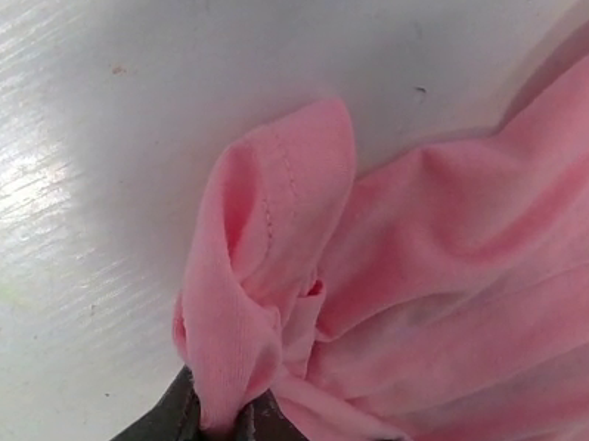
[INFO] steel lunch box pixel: Can't see any steel lunch box
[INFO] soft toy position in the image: Soft toy not visible
[INFO] fabric (x, y): (x=263, y=247)
